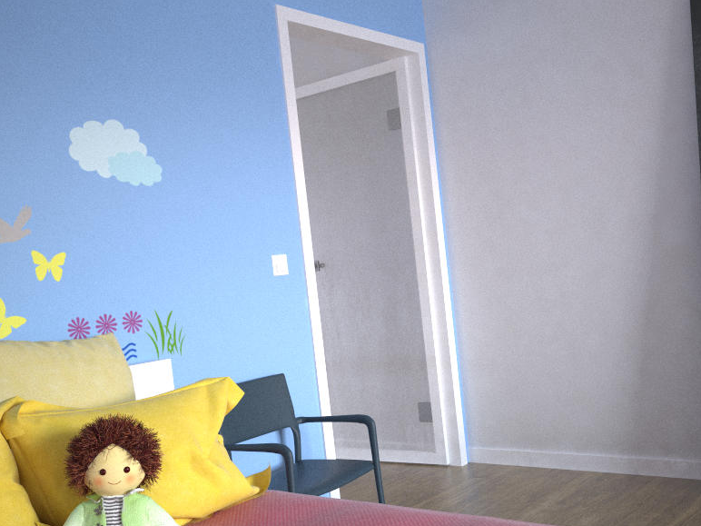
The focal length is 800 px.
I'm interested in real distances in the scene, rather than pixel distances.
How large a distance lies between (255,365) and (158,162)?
2.71ft

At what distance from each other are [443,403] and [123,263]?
6.55ft

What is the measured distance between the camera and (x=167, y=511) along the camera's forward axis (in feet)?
5.85

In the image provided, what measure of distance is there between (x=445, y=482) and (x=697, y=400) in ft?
3.87

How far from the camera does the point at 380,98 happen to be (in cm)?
417

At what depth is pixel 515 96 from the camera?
381 cm

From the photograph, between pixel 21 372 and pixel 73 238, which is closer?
pixel 21 372

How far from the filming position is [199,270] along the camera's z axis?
9.43ft

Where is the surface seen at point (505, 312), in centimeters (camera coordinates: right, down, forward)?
(75, 24, 390)

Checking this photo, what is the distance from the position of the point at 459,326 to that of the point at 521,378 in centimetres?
42

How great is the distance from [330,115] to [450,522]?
3002 millimetres

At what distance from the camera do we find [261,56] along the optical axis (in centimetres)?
321

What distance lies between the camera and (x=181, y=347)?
278 centimetres

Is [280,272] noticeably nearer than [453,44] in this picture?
Yes

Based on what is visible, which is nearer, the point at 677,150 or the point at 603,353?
the point at 677,150

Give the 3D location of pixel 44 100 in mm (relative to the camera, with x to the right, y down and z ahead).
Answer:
(-930, -492, 2490)

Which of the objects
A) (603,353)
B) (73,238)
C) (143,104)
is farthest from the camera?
(603,353)

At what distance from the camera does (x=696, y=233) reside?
3.31 m

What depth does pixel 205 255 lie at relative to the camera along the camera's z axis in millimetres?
2901

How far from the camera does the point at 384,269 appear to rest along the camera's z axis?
421 centimetres

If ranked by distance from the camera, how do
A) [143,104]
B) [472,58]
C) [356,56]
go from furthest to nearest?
[356,56]
[472,58]
[143,104]

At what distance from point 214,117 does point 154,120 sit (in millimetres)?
272

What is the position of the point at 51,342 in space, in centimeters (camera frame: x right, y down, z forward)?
(-81, 21, 217)
